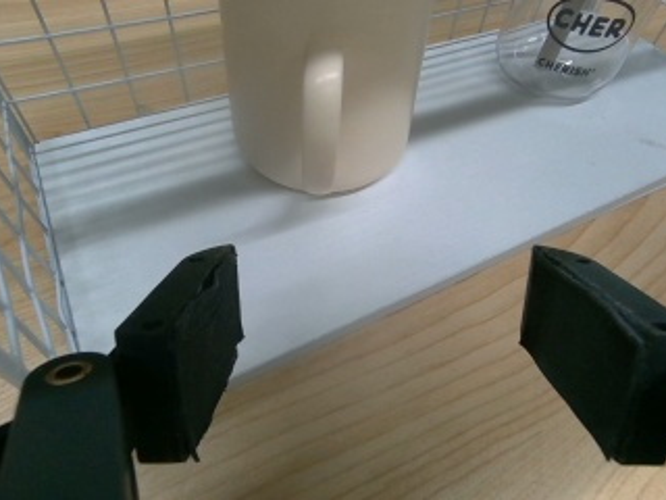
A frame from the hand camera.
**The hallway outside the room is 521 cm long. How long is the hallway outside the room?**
521 cm

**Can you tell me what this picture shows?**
A robot gripper's two black jaws reach toward a white shelf with wire mesh sides, where a cream mug and a clear container with dark lettering stand above a wood-grain surface.

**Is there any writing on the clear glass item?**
Yes, the clear item has dark lettering printed on it.

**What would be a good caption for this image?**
A gripper approaches a cream mug on a white shelf.

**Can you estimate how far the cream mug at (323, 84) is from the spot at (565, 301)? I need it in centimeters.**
8.9 centimetres

